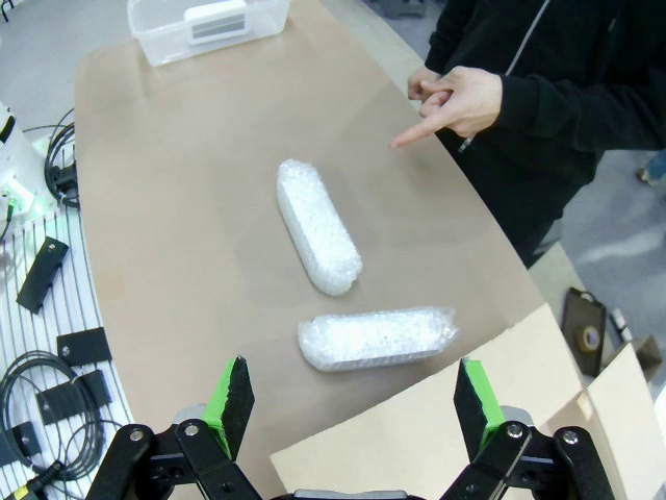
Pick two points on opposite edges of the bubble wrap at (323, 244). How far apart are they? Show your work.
True size ≈ 18.0 cm
Endpoints: (283, 163), (346, 290)
Size in pixels = √((346 - 283)² + (290 - 163)²) = 142 px
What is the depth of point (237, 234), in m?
0.508
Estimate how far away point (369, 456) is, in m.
0.306
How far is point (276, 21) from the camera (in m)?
0.646
